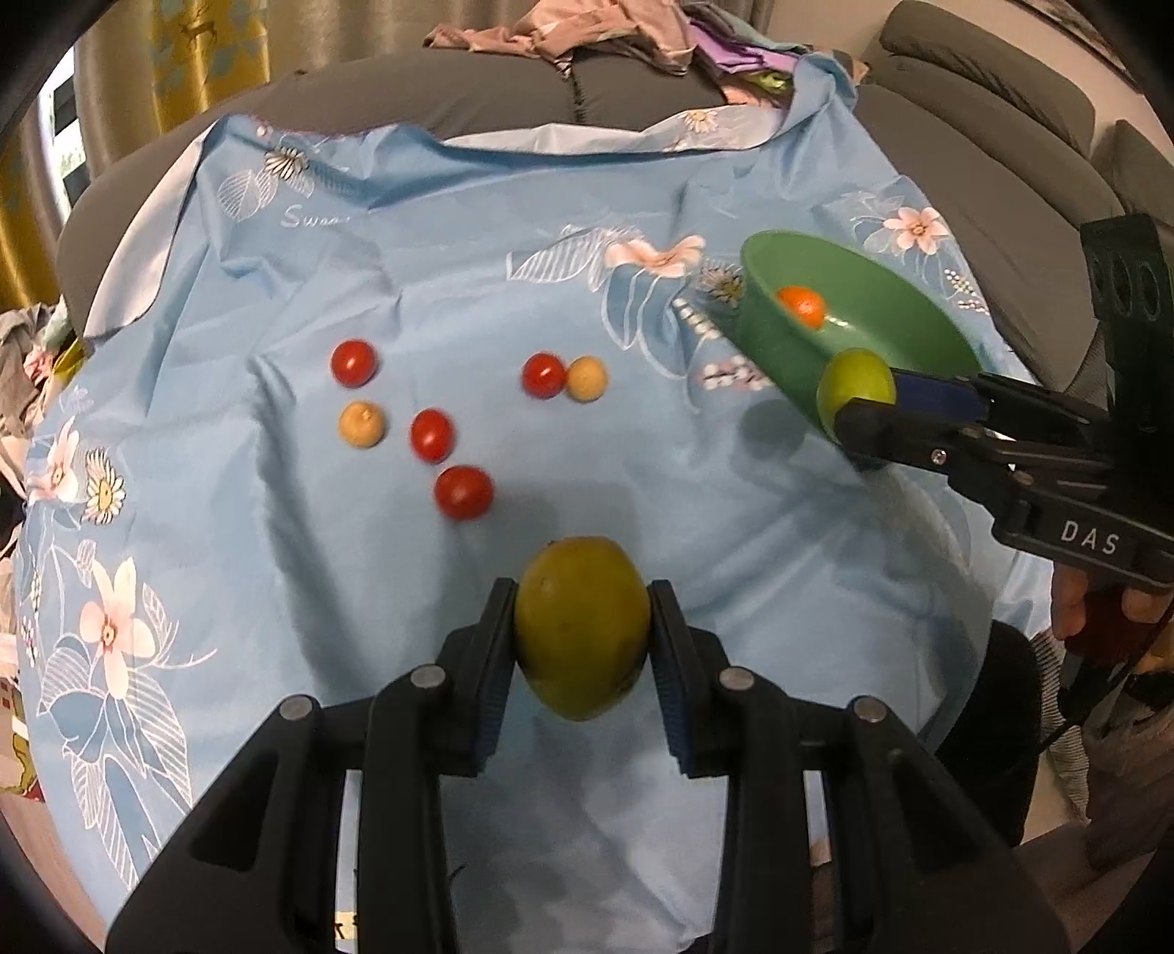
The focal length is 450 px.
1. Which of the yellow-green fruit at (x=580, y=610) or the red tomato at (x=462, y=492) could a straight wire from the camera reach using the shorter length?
the yellow-green fruit
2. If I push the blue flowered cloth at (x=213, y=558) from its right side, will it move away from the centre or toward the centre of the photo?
away from the centre
